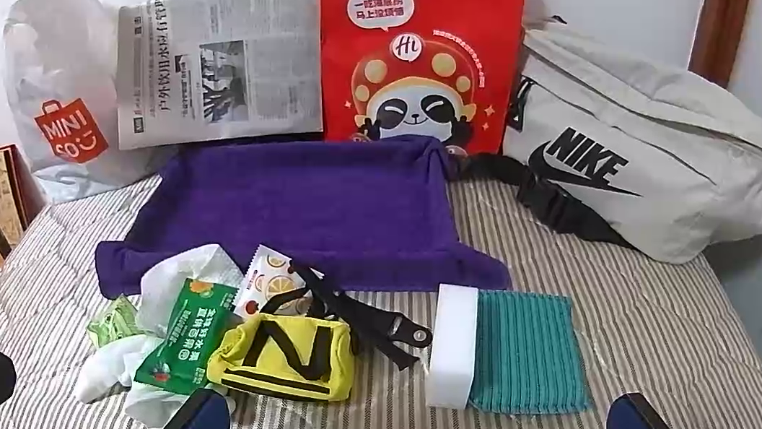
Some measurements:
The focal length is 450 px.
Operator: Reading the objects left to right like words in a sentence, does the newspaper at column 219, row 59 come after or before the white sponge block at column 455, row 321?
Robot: Before
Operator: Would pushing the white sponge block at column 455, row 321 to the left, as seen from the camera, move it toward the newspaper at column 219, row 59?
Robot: Yes
